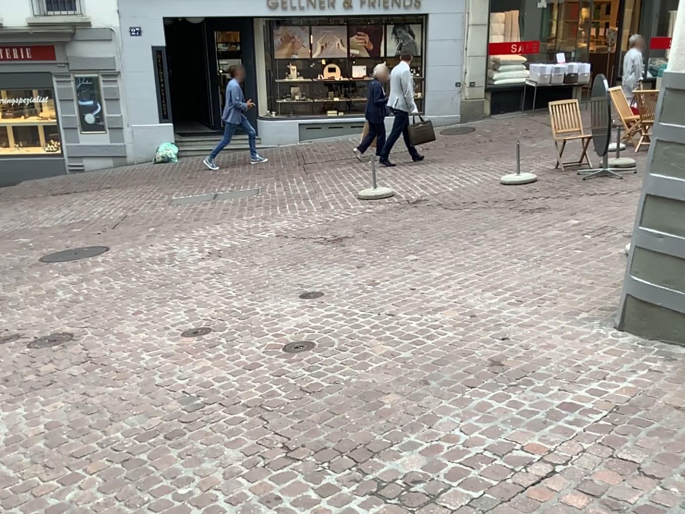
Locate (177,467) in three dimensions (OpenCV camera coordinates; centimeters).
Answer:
(-69, 88, 323)

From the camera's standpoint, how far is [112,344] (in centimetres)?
498

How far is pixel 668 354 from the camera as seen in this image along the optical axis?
372cm

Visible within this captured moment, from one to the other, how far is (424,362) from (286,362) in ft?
2.58

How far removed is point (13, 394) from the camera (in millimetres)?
4338

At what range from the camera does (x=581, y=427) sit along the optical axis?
309 cm

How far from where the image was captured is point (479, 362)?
395 cm

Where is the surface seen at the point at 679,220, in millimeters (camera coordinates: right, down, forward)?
(1704, -185, 3873)

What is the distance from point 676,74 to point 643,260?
96 centimetres

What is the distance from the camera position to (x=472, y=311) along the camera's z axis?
4787 millimetres

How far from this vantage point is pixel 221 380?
414 centimetres

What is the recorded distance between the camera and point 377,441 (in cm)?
322

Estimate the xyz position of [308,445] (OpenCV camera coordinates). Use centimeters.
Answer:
(-14, 80, 326)

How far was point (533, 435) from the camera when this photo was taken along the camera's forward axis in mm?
3086

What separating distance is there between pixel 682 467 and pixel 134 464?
220 cm
